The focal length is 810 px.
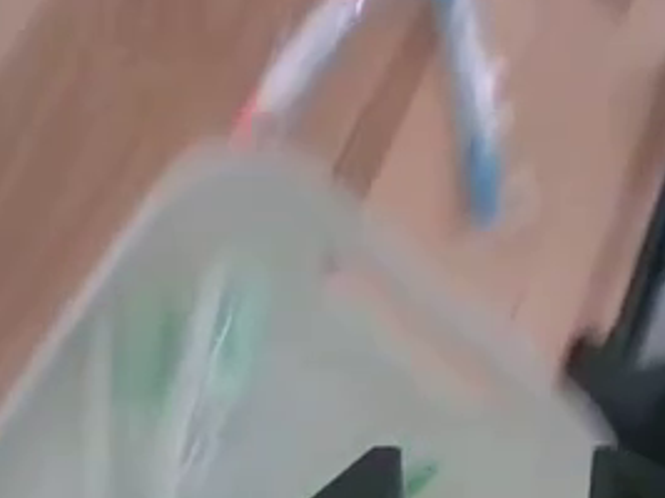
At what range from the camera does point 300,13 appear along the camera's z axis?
272mm

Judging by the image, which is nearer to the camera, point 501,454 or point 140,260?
point 140,260

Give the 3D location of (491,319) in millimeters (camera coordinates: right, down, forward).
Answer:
(60, 27, 298)

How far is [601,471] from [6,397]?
0.161 metres

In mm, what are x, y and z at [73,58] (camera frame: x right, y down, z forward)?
(-68, -50, 231)

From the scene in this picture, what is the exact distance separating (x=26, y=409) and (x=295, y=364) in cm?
7.7

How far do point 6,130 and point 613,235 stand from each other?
23.9cm

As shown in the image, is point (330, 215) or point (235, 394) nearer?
point (235, 394)

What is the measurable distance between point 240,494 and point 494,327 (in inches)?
4.55

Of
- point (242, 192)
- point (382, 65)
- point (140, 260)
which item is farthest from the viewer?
point (382, 65)

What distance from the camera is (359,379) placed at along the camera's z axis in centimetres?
26.3

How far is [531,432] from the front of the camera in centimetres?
30.1

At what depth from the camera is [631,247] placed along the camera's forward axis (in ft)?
1.139

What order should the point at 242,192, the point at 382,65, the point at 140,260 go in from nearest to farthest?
the point at 140,260
the point at 242,192
the point at 382,65

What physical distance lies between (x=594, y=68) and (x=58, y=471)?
266 millimetres

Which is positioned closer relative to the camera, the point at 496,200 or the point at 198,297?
the point at 198,297

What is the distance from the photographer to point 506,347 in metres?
0.300

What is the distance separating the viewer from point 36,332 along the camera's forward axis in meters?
0.215

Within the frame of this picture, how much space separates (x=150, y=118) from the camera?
0.240 meters

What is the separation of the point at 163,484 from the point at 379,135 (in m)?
0.134

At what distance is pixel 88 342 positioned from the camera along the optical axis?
0.221m

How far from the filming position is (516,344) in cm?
30.2

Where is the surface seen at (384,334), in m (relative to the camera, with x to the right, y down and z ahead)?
(0.018, 0.029, 0.271)
